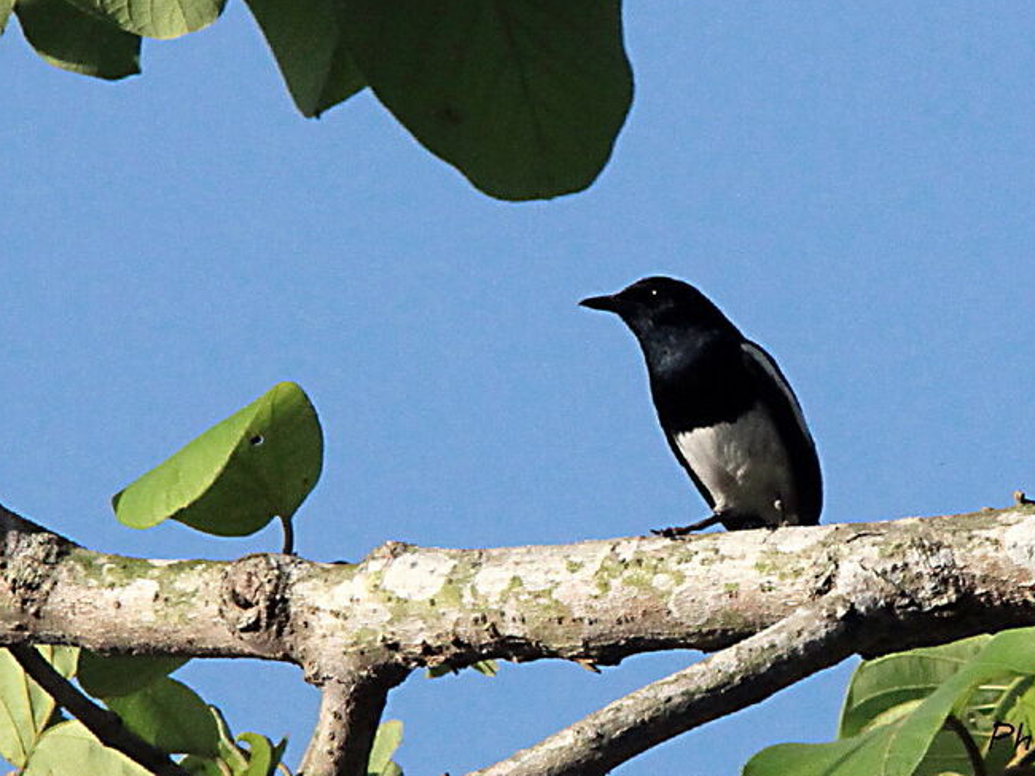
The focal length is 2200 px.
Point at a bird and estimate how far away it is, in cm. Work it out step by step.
Pixel: (722, 410)
Edge pixels: (642, 279), (792, 525)
Span in the image = √((792 − 642)² + (525 − 279)²) = 288 px
True span ≈ 12.3 cm
Distance from the camera = focal length × true span / span in the image = 2200 × 12.3 / 288 = 94.0 cm
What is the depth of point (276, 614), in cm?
54.8
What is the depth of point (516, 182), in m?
0.49
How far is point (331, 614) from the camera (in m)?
0.55
